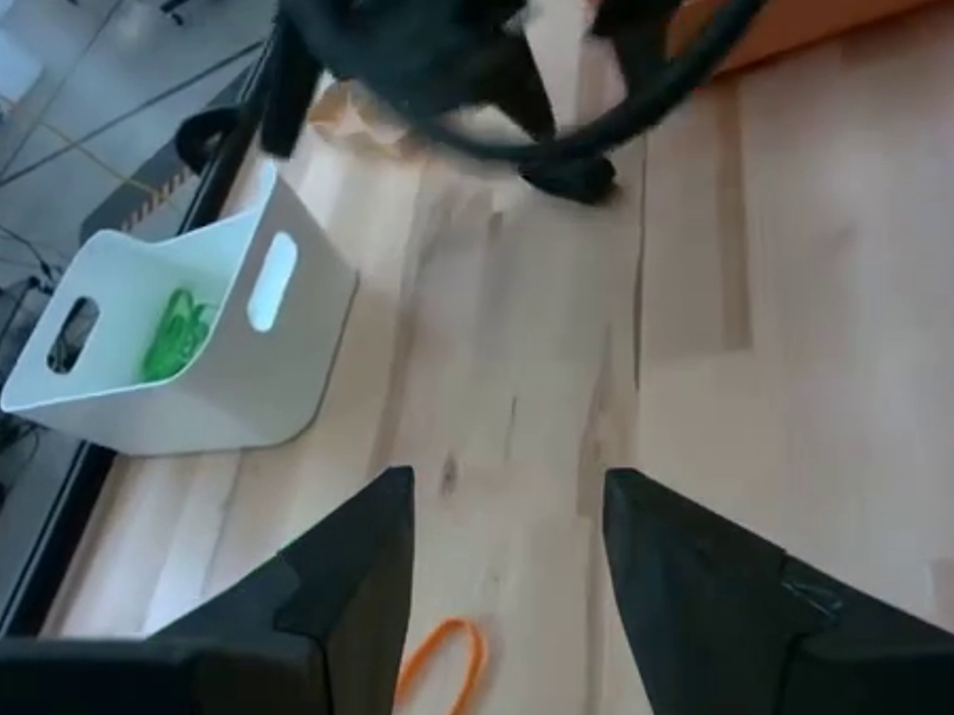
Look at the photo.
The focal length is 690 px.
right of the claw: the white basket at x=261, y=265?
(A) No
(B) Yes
(A) No
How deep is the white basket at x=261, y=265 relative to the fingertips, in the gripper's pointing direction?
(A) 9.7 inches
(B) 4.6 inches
(A) 9.7 inches
